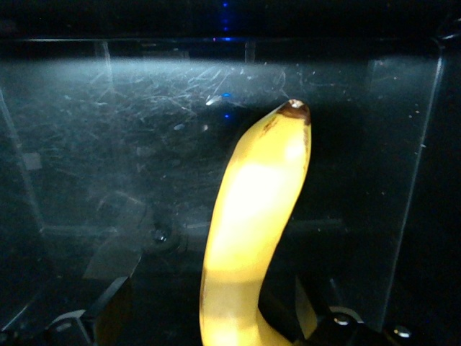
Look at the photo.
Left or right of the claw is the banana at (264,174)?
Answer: right
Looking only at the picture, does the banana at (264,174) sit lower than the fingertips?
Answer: no
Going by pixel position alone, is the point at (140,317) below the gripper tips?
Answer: yes
